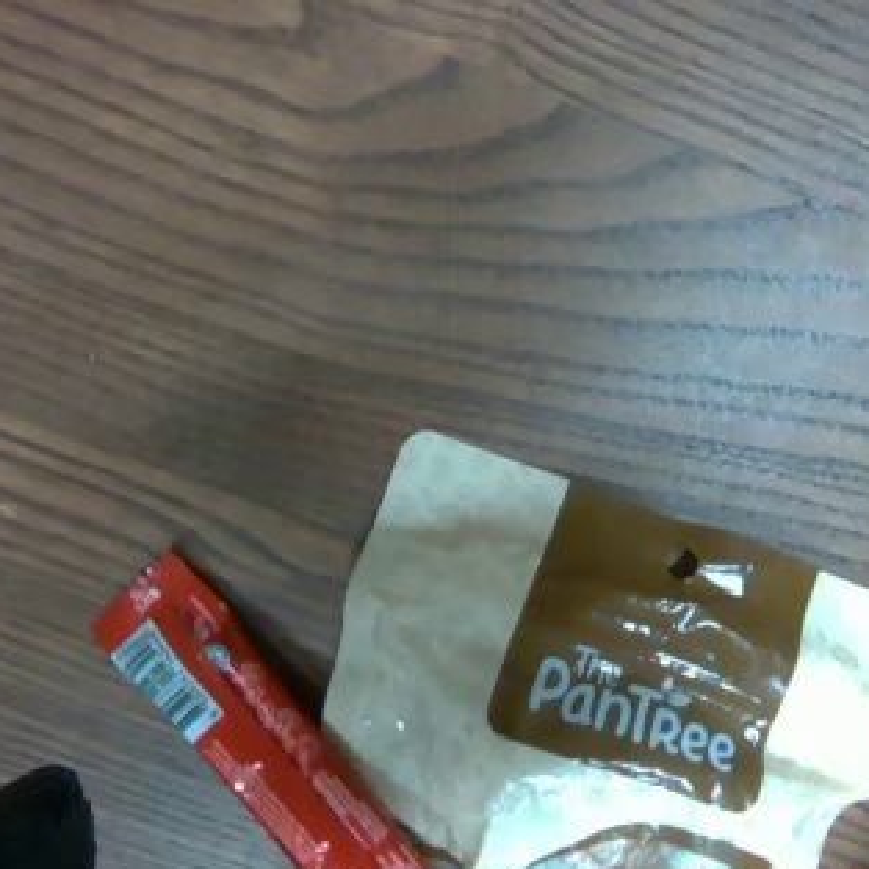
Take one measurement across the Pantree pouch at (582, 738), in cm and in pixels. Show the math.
Actual size ≈ 13.5 cm
Edge pixels: (340, 646), (826, 831)
Size in pixels = √((826 - 340)² + (831 - 646)²) = 520 px
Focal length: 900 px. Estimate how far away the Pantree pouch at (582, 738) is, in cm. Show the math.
Distance = focal length × actual size / size in pixels = 900 × 13.5 / 520 = 23.4 cm
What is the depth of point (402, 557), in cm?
22.7
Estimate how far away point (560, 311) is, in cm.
22.7
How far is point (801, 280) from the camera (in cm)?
22.8
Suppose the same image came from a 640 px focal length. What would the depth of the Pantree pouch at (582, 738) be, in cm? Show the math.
Distance = focal length × actual size / size in pixels = 640 × 13.5 / 520 = 16.6 cm
